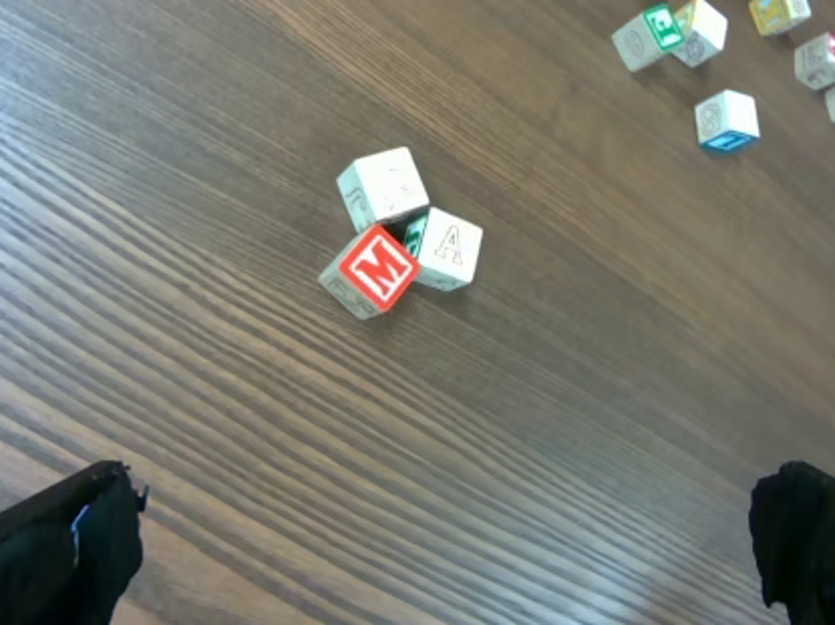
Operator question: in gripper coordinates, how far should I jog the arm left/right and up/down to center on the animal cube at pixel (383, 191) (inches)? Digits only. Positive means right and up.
-1.3, -1.2

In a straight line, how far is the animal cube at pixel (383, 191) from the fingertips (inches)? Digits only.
8.6

